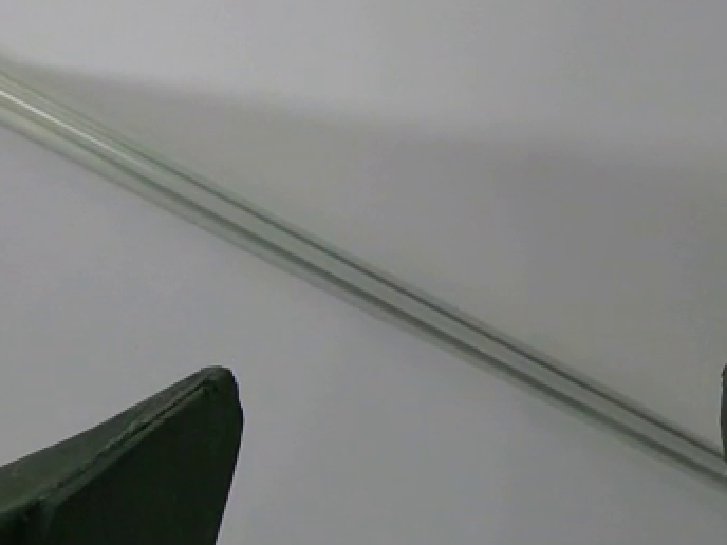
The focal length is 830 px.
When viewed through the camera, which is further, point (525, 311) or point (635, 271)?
point (525, 311)

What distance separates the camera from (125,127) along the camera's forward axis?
30.57 inches

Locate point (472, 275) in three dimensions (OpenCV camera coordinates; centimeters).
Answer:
(10.3, 0.3, 76.7)

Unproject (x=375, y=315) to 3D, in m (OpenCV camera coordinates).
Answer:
(0.013, 0.040, 0.771)

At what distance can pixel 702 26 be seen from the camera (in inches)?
23.86

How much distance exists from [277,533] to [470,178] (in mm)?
336

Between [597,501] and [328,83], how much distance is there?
1.400ft

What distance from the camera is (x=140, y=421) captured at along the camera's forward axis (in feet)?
0.38

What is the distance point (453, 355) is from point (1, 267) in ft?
1.25

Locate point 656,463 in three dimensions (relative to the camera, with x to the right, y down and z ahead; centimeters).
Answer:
(28.1, 18.5, 76.6)

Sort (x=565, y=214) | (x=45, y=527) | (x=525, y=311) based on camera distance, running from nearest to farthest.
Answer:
(x=45, y=527) < (x=565, y=214) < (x=525, y=311)

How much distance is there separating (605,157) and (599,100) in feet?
0.17

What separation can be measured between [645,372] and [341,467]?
330 mm

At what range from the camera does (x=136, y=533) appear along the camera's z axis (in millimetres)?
110

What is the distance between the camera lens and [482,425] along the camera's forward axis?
2.347 ft

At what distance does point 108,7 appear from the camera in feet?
2.36

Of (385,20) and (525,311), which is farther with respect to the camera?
(525,311)

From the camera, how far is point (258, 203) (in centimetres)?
78.4

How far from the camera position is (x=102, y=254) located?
695 millimetres

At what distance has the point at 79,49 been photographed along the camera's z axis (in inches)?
29.42

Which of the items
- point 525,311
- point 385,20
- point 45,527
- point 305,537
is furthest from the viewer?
point 525,311

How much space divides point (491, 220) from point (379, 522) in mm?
284
